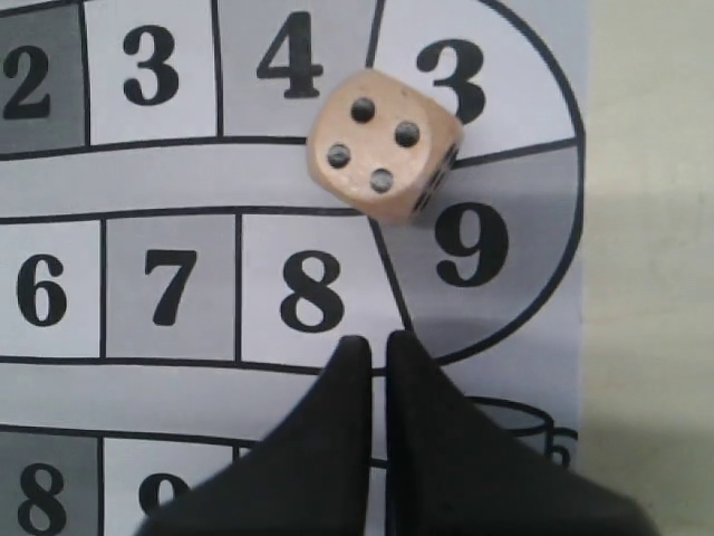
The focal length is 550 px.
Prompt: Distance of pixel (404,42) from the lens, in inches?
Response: I'd estimate 6 inches.

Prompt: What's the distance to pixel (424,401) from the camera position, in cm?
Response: That's 9 centimeters.

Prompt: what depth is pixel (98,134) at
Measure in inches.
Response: The camera is 7 inches from pixel (98,134).

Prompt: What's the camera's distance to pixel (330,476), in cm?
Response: 6 centimeters.

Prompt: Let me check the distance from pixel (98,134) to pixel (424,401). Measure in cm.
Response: ~14 centimeters

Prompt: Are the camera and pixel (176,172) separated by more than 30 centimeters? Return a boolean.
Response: False

